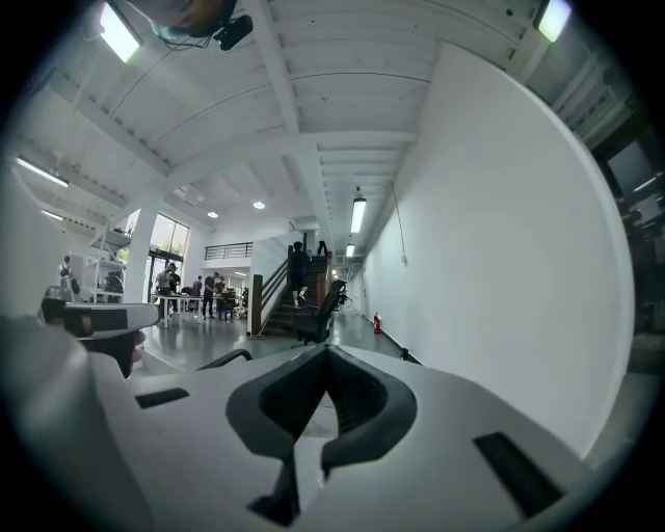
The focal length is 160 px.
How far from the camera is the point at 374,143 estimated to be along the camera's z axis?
1524mm

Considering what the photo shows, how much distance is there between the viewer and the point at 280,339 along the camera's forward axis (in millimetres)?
2755

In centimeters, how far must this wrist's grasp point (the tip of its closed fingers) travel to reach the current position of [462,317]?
123.4

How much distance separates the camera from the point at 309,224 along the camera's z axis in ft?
15.930

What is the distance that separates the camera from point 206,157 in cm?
131.5

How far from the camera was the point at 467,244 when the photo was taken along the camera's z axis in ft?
2.731

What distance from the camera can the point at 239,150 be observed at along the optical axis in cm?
127.3

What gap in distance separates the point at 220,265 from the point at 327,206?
13.186ft

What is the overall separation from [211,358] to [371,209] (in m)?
3.598

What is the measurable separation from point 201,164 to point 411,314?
310.3 centimetres

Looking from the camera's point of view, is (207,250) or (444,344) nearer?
(444,344)

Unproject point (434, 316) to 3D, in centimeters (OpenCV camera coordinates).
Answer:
(94.9, 43.3, 123.5)

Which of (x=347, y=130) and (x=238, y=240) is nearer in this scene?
(x=347, y=130)

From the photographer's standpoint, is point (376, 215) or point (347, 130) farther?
point (376, 215)

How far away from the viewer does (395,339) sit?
2.277 meters

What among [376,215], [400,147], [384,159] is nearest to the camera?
[400,147]

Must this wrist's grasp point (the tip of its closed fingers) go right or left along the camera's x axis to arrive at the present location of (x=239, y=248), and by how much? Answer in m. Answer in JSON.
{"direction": "left", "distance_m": 2.962}

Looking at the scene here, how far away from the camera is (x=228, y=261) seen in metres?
4.550

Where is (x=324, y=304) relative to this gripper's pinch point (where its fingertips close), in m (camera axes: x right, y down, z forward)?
(-0.057, 0.376, 1.710)

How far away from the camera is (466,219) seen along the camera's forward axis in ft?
2.678

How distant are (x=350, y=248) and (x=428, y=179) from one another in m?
2.930

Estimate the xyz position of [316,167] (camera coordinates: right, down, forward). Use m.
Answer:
(-0.165, -1.212, 1.688)

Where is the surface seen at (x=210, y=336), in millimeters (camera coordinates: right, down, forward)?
(-2330, 1316, 2477)

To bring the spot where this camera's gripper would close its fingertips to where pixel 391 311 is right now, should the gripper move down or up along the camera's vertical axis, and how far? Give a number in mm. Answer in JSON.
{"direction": "down", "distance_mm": 685}

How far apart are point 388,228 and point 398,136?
5.134 ft

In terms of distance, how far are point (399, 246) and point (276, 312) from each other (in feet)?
9.806

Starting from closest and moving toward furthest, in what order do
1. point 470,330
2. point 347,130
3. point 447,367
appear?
1. point 470,330
2. point 447,367
3. point 347,130
